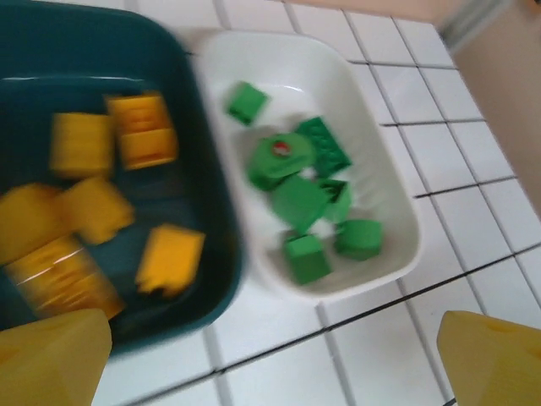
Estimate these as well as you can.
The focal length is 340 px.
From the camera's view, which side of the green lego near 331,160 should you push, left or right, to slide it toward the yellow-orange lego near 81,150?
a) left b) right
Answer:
b) right
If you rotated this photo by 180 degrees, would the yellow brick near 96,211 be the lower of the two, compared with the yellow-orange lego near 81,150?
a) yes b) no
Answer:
b) no
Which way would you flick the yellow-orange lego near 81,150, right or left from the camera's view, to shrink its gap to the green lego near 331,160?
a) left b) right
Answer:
b) right
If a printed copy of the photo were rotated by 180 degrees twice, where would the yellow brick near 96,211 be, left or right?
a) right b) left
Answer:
b) left
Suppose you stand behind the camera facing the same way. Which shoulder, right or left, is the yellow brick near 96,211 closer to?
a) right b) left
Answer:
b) left
